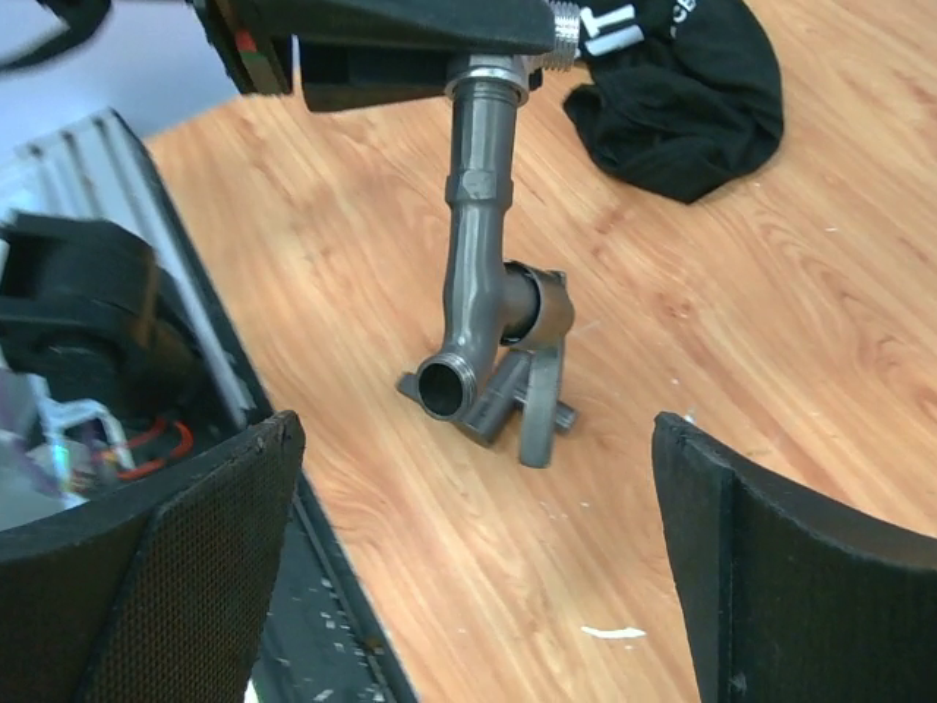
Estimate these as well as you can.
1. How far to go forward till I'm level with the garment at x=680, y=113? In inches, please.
About 15.0 in
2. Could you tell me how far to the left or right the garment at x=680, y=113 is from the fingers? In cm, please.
Right by 14.4 cm
